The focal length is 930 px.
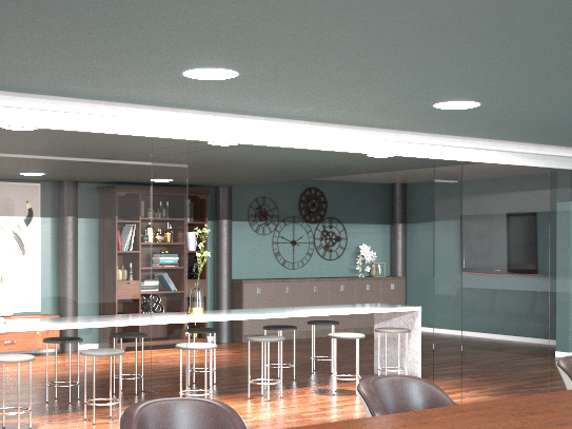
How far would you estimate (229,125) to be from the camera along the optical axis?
216 inches

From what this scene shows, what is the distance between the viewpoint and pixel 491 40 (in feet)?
11.7

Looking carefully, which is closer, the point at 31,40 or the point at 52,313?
the point at 31,40

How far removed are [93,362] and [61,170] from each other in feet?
3.43

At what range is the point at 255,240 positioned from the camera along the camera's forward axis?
42.1 feet

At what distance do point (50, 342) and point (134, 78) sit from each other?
4.94ft

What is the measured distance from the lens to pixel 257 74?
4.20 meters

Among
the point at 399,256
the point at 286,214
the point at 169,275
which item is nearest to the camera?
the point at 169,275

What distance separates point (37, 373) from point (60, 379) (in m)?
0.14

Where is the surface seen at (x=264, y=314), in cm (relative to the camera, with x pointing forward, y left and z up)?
(778, 18, -84)

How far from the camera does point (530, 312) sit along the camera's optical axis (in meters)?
7.21

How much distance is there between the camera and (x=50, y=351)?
4.83 metres

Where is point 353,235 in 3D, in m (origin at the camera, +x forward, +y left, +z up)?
(13.94, -1.00, -0.32)

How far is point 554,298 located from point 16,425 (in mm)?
4417

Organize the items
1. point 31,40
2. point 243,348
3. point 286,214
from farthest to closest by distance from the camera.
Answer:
point 286,214
point 243,348
point 31,40

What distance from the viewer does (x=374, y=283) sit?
44.7 ft

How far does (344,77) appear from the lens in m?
4.30

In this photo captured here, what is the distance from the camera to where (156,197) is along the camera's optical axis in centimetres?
526

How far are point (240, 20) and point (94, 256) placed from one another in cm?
219

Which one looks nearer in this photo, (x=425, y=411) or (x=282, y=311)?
(x=425, y=411)

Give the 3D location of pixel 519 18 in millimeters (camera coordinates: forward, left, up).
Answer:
(3218, -784, 657)

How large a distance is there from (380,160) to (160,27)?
17.4ft

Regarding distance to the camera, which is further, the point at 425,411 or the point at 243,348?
the point at 243,348
